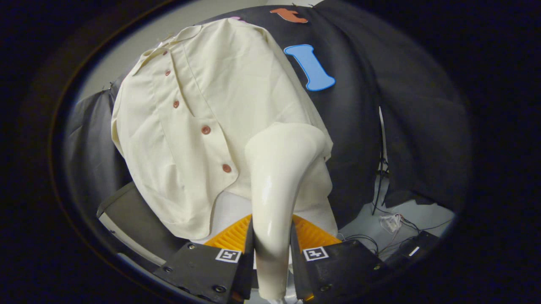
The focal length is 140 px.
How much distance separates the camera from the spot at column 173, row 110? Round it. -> 0.17 m
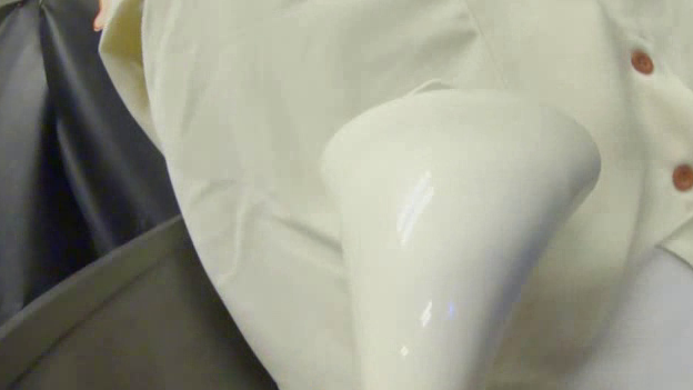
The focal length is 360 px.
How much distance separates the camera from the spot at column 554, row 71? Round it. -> 0.15 m
